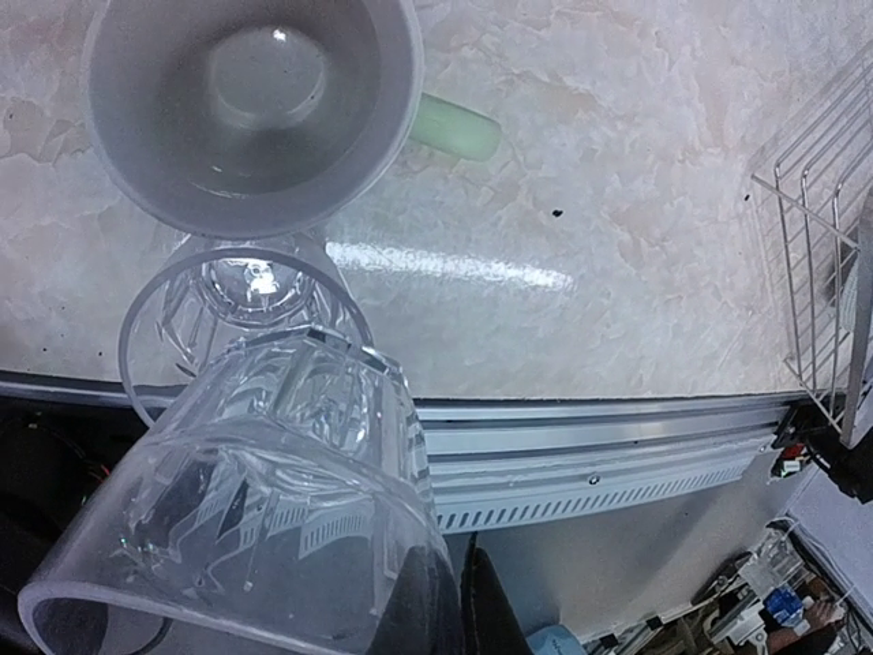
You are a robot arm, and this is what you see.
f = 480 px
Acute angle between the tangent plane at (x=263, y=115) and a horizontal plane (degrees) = 7°
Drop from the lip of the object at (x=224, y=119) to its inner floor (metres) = 0.101 m
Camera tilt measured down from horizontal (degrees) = 56°
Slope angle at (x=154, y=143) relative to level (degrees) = 86°
